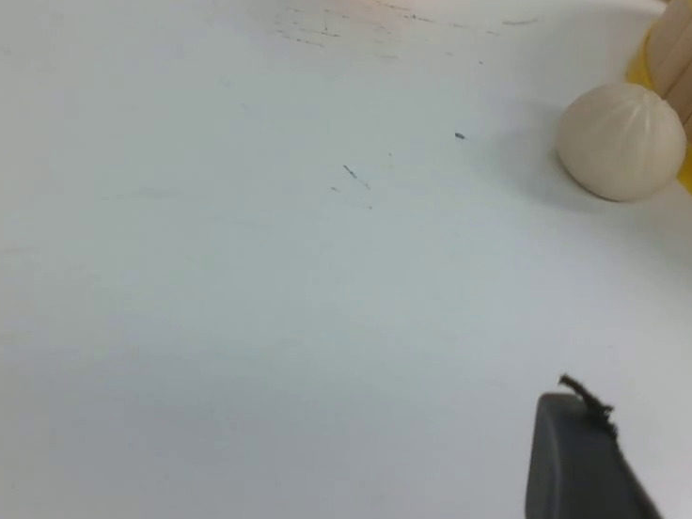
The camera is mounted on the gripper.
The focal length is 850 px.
### From where this photo was taken, how far away is the point at (322,213)? In cm, please.
The depth is 29.3 cm.

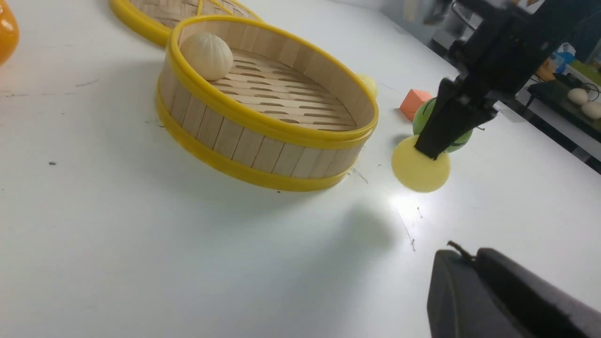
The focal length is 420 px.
### From where this photo was taken, how far away is the point at (137,57)? In cm, please.
The depth is 46.4 cm.

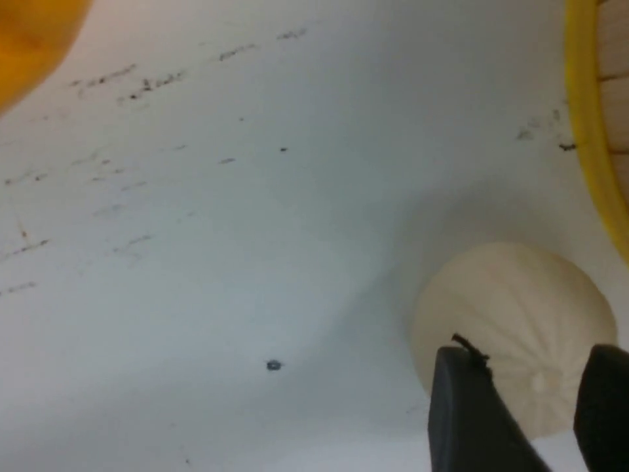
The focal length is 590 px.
### From where this photo was taken, how far away is the point at (547,322)? In cm, please.
The depth is 13.9 cm.

